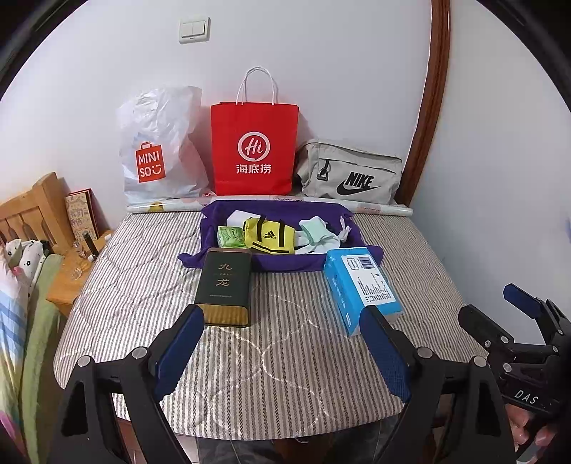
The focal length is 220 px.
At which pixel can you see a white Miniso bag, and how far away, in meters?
(161, 150), 0.445 meters

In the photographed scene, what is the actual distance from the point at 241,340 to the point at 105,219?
0.829m

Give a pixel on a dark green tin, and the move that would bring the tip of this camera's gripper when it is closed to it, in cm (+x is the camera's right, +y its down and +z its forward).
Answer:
[225,286], offset (-8.3, 2.2, 18.1)

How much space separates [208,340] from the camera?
0.304 meters

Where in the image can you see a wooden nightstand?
(68, 282)

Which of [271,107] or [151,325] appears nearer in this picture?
[151,325]

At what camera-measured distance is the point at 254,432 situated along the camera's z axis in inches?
8.24

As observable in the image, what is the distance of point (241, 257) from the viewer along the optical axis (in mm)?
361

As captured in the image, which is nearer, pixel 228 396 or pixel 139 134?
pixel 228 396

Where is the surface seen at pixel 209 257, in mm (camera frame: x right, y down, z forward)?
(-122, 17, 355)

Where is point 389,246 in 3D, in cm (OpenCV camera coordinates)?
(28.5, -0.3, 53.2)

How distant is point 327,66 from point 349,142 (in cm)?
27.7

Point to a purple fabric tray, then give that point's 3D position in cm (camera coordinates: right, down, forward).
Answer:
(286, 264), at (0.8, 3.3, 41.4)

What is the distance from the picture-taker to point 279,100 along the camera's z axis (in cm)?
55.3

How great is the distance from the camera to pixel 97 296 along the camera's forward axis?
0.320m

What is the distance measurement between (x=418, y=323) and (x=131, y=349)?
0.522m

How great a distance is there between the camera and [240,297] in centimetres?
30.1

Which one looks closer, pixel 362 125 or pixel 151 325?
pixel 151 325

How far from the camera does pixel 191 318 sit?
0.095 meters

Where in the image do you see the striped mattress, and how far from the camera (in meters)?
[286, 350], 0.309 meters

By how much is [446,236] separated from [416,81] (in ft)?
1.888

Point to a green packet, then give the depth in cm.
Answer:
(230, 236), 41.7 cm

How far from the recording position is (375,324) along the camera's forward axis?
0.302 feet
